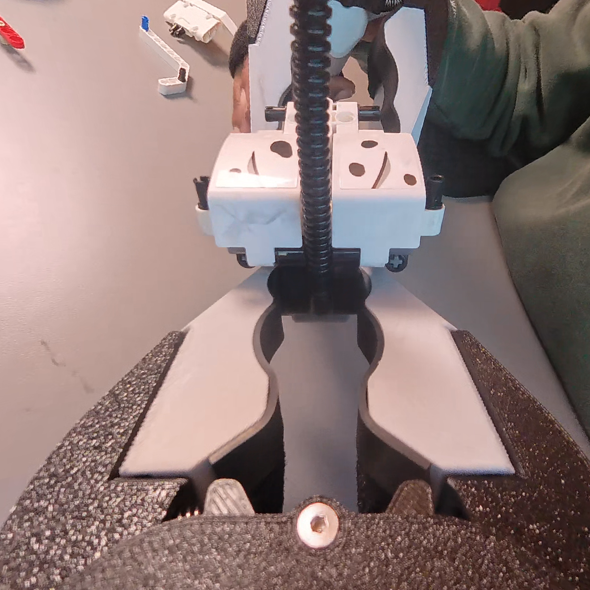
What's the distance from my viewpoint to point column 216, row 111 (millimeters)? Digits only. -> 299
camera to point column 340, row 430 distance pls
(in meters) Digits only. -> 0.188
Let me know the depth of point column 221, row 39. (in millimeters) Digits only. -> 363
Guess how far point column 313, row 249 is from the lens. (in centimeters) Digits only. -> 9.9
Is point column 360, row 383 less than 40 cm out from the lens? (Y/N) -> Y
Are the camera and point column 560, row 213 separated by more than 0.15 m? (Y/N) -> Y
